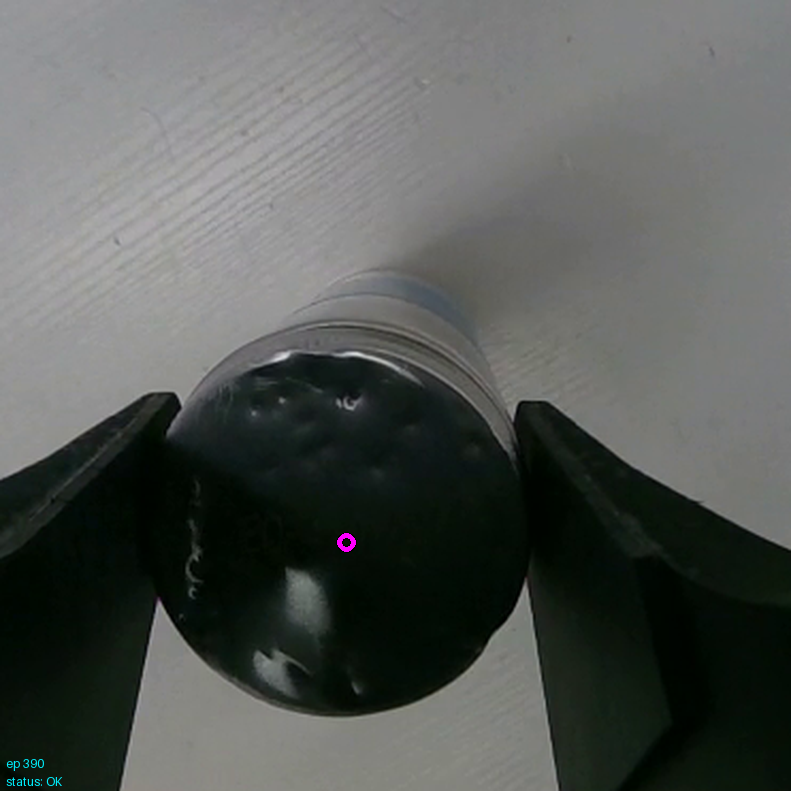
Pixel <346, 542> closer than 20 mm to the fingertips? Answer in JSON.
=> {"answer": false}
